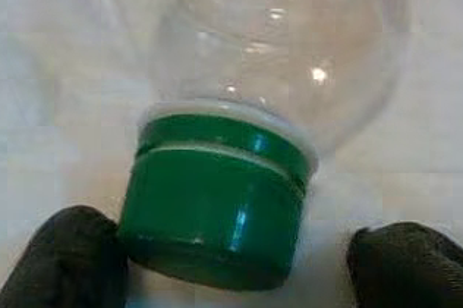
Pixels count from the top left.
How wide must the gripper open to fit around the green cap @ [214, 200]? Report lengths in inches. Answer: 1.2 inches wide.
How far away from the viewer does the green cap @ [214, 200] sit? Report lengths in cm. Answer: About 9.2 centimeters from the camera.
